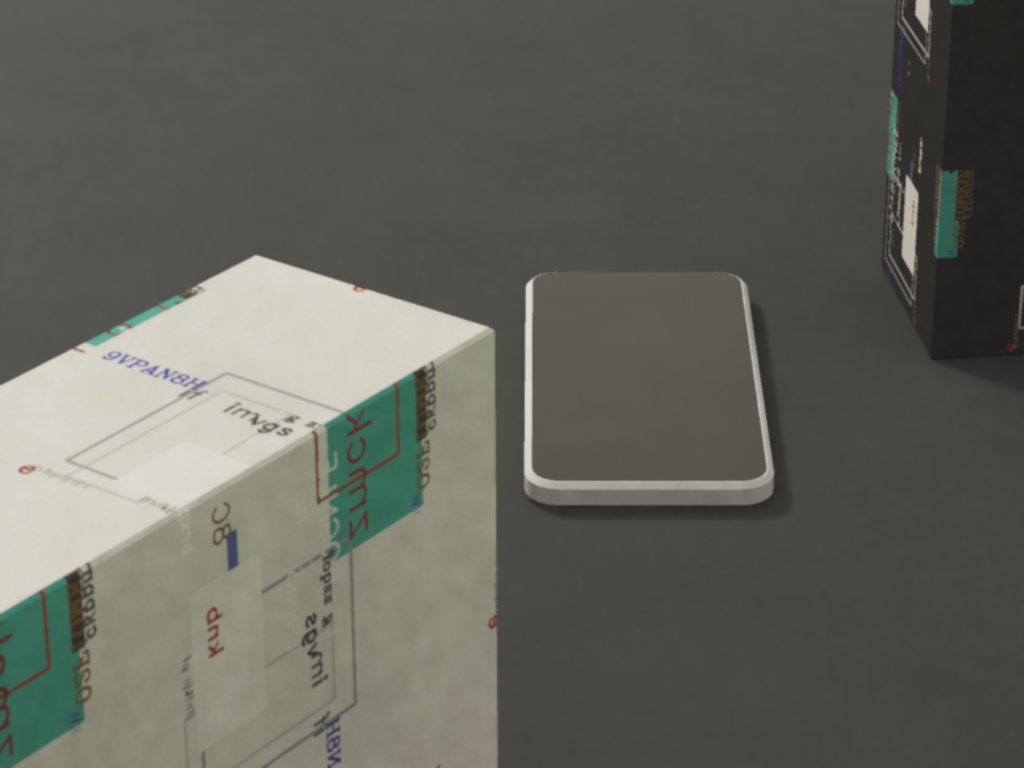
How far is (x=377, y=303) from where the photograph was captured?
61.4cm

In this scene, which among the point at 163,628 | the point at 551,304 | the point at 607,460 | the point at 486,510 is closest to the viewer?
the point at 163,628

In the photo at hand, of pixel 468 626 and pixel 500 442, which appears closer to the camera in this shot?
pixel 468 626

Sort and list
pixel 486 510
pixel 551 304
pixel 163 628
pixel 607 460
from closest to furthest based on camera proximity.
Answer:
pixel 163 628
pixel 486 510
pixel 607 460
pixel 551 304

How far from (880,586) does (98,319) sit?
0.283 meters

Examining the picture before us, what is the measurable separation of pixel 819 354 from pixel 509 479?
0.125 metres

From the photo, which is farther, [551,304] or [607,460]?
[551,304]

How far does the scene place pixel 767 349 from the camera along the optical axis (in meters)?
0.960

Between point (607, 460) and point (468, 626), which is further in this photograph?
point (607, 460)

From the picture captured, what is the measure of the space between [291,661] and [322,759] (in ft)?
0.088

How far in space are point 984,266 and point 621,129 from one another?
21.8 cm

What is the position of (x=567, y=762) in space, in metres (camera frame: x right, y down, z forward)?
(0.013, 0.091, 0.754)

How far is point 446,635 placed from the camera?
0.619 metres

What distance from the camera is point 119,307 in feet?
3.245

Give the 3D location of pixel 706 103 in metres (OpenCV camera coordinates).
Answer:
(0.071, -0.103, 1.146)

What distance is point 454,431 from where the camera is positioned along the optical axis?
1.977 ft

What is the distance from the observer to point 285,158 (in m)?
1.100

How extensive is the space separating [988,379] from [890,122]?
0.321ft

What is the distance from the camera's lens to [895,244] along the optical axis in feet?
3.252

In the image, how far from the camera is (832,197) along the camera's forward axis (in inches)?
42.00

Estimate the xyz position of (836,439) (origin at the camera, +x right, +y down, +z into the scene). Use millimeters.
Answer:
(94, 16, 906)

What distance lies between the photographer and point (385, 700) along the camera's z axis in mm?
607

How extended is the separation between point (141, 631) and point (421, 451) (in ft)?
0.260
